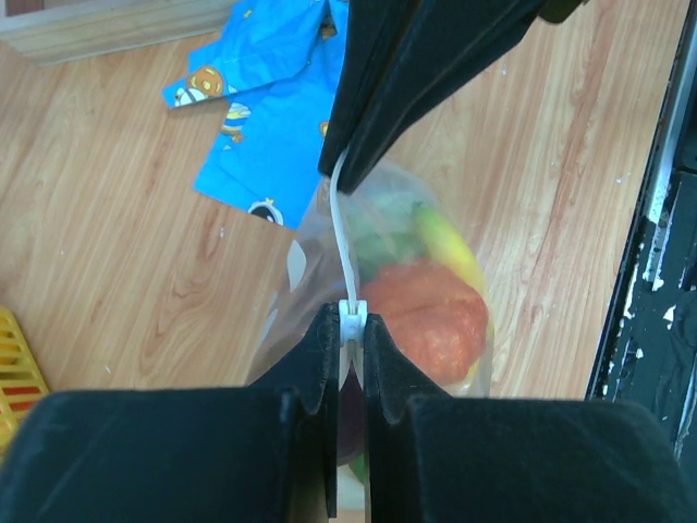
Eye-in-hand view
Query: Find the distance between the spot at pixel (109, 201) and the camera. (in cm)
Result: About 41.9 cm.
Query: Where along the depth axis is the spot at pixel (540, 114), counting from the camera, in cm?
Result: About 39.6 cm.
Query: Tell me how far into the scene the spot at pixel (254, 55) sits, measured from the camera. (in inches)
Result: About 14.8 in.
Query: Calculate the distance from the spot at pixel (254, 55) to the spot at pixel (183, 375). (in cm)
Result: About 29.5 cm.
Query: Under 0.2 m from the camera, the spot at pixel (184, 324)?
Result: No.
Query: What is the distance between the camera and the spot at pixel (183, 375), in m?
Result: About 0.386 m.
